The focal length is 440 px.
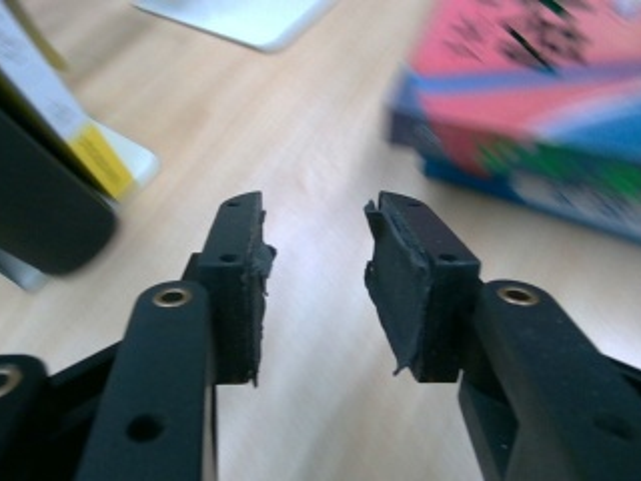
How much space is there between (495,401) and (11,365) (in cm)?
7.8

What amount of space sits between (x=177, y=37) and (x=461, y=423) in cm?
26.0

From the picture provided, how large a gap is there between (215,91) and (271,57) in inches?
1.45

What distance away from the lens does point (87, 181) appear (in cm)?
18.9

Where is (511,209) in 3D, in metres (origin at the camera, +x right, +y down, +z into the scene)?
(0.070, -0.011, 0.166)

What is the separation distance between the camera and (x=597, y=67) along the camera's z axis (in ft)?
0.43

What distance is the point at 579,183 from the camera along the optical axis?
12.6 cm

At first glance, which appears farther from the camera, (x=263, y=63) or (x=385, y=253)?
(x=263, y=63)

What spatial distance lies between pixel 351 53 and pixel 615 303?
0.17 metres

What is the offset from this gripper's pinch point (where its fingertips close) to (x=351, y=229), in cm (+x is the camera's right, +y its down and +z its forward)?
(1.0, -0.6, 6.0)

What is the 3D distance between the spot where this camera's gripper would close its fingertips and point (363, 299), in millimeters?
49

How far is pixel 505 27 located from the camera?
0.14 metres

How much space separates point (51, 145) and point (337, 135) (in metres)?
0.12

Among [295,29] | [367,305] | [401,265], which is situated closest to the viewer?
[401,265]

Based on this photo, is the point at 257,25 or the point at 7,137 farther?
the point at 257,25

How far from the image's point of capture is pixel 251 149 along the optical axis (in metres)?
0.20

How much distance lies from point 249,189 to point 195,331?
13.0cm

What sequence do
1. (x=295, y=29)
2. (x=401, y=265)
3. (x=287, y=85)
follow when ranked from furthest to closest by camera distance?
1. (x=295, y=29)
2. (x=287, y=85)
3. (x=401, y=265)

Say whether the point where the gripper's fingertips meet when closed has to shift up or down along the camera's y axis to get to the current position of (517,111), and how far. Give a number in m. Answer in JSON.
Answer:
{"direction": "up", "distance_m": 0.039}

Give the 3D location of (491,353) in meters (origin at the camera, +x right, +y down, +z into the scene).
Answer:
(0.027, 0.018, 0.071)

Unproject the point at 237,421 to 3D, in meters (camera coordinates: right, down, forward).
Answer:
(-0.027, 0.059, 0.139)

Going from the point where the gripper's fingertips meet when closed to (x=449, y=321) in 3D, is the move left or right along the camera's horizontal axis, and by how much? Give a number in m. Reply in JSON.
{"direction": "right", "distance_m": 0.022}

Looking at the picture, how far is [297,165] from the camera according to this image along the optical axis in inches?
7.61

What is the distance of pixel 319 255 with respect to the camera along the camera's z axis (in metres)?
0.17

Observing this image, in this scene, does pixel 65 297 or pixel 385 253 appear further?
pixel 65 297

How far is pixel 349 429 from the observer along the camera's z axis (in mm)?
133

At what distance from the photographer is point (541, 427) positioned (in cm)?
5.5
